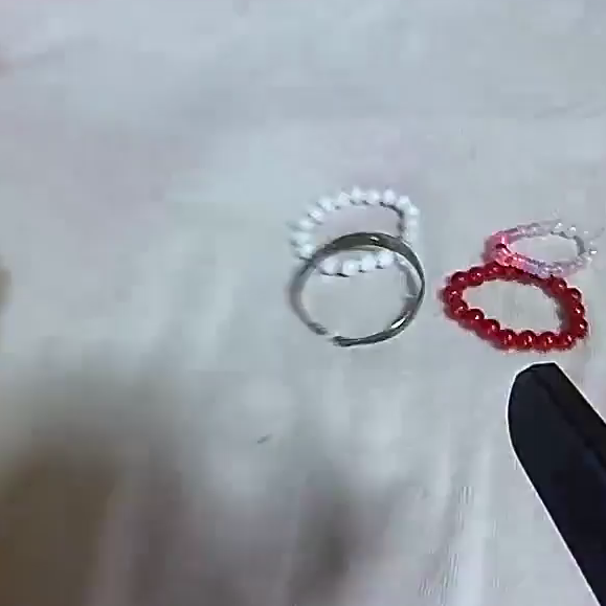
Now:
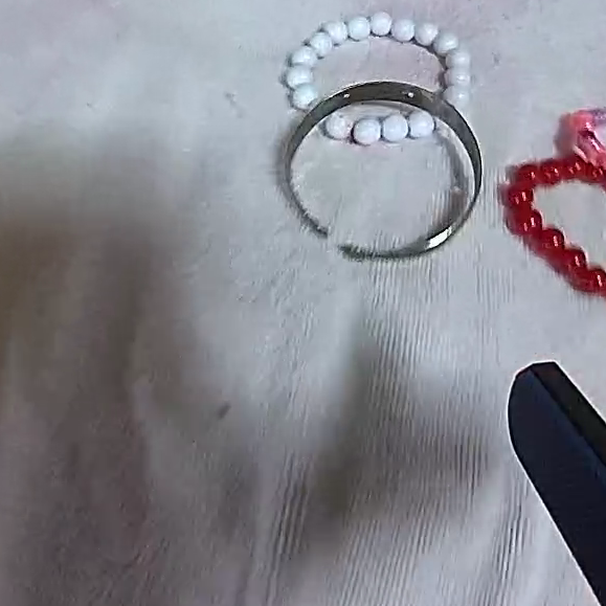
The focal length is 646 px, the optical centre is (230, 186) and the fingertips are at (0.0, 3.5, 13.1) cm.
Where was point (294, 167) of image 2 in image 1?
[301, 295]
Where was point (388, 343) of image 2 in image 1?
[367, 397]
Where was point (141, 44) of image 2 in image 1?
[188, 224]
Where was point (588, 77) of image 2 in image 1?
[509, 207]
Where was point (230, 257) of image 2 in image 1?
[259, 356]
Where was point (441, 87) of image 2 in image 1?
[399, 232]
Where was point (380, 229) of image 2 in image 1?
[359, 325]
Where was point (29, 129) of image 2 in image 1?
[114, 286]
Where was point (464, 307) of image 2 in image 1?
[416, 368]
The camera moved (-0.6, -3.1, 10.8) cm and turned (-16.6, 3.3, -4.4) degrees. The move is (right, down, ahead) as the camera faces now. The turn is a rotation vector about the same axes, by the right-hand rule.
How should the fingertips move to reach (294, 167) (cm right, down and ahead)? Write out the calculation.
In image 1: (301, 295)
Lens distortion: small
Without the rotation = (301, 295) rotated by (16.6, -3.3, 4.4) degrees = (262, 110)
Disparity in y = 110 − 167 = -57 px
Pixels from centre = 110 − 186 = -76 px
Depth = (focal length × move down − pixels from centre × move ahead) ÷ disparity = (646 × (-3.1) − (-76) × 10.8) ÷ (-57) = (-2002.6 − (-820.8)) ÷ (-57) = -1181.8 ÷ (-57) = 20.7 cm
Right of the camera = (x − centre x) × depth ÷ focal length = (294 − 230) × 20.7 ÷ 646 = 2.1 cm
Down from the camera = (y − centre y) × depth ÷ focal length = (167 − 186) × 20.7 ÷ 646 = -0.6 cm
From the fingertips = (right, down, depth) − fingertips = (2.1, -0.6, 20.7) − (0.0, 3.5, 13.1) = (2.1, -4.1, 7.6) cm
Between the fingers? no
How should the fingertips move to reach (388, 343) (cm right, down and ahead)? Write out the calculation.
In image 1: (367, 397)
Lens distortion: significant, but it mostly cancels in the depth
Without the rotation = (367, 397) rotated by (16.6, -3.3, 4.4) degrees = (314, 210)
Disparity in y = 210 − 343 = -133 px
Pixels from centre = 210 − 186 = 24 px
Depth = (focal length × move down − pixels from centre × move ahead) ÷ disparity = (646 × (-3.1) − 24 × 10.8) ÷ (-133) = (-2002.6 − 259.2) ÷ (-133) = -2261.8 ÷ (-133) = 17.0 cm
Right of the camera ≈ 4.4 cm
Down from the camera ≈ 4.3 cm
From the fingertips = (right, down, depth) − fingertips = (4.4, 4.3, 17.0) − (0.0, 3.5, 13.1) = (4.4, 0.8, 3.9) cm
Between the fingers? no
